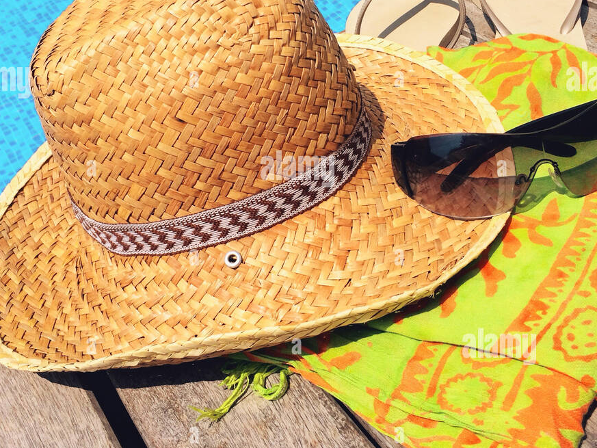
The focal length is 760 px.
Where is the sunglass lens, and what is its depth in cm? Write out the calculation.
Position in the image: (467, 186)
Endpoints: (410, 187), (528, 186)
Apparent size = √((528 − 410)² + (187 − 186)²) = 118 px
Real size ≈ 7.0 cm
Distance from the camera = focal length × real size ÷ apparent size = 760 × 7.0 ÷ 118 = 45.1 cm
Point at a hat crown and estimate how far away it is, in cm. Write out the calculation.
Position in the image: (191, 85)
Endpoints: (44, 130), (335, 42)
Apparent size = √((335 − 44)² + (130 − 42)²) = 304 px
Real size ≈ 16.0 cm
Distance from the camera = focal length × real size ÷ apparent size = 760 × 16.0 ÷ 304 = 40.0 cm
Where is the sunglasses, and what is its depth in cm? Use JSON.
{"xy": [509, 161], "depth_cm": 46.4}
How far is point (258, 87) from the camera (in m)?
0.391
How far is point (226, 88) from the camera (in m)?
0.386
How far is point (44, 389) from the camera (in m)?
0.482
